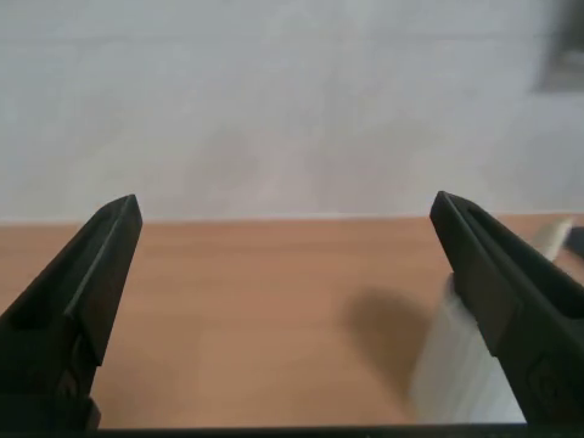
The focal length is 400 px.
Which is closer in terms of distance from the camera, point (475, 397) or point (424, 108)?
point (475, 397)

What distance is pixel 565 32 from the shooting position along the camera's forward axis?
0.815 metres

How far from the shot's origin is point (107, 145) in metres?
0.847

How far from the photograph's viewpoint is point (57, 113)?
79.6 cm

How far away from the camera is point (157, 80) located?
30.80 inches

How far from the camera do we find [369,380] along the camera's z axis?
0.574m

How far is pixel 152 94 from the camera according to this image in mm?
796

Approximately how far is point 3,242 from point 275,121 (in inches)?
25.18

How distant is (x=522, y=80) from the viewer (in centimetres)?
86.1

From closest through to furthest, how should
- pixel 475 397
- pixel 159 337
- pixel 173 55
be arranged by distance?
pixel 475 397 → pixel 159 337 → pixel 173 55

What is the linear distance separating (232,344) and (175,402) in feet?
0.403

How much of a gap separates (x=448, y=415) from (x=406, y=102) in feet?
2.032

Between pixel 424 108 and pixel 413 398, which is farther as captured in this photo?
pixel 424 108

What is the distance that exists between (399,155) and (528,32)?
33.3 cm

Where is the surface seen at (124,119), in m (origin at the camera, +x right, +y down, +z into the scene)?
(-0.360, -0.213, 0.818)

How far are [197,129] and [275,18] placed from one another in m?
0.273

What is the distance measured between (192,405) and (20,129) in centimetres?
70.8

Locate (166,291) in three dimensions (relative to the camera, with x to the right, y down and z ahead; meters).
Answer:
(-0.229, 0.131, 0.694)

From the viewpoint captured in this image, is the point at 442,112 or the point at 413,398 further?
the point at 442,112

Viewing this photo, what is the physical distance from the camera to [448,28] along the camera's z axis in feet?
2.585

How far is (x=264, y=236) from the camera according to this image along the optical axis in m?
0.871

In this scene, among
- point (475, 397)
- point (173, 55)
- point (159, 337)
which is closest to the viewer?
point (475, 397)

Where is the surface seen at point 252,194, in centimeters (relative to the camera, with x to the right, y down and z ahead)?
(-9.9, -6.0, 95.3)
